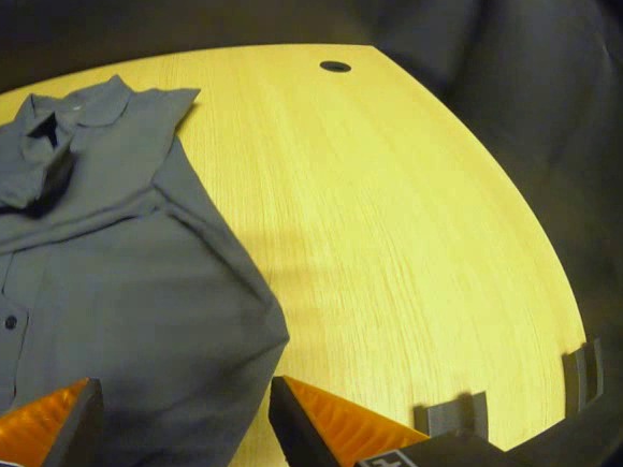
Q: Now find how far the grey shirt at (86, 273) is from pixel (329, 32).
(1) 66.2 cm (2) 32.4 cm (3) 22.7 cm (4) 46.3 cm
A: (1)
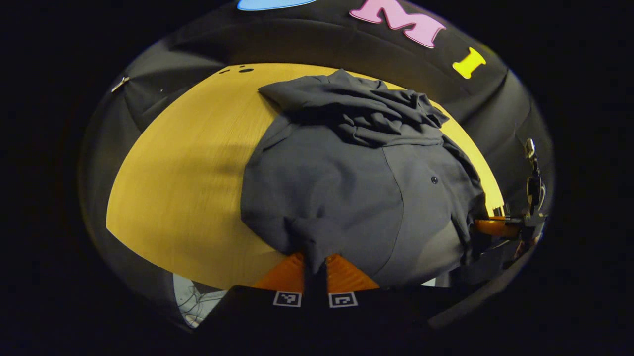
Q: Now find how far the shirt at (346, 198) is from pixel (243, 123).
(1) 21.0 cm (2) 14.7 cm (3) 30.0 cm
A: (1)
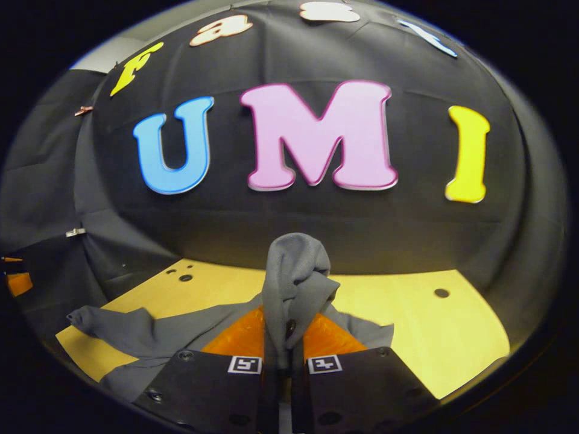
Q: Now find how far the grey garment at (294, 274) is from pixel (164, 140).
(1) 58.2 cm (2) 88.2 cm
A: (1)
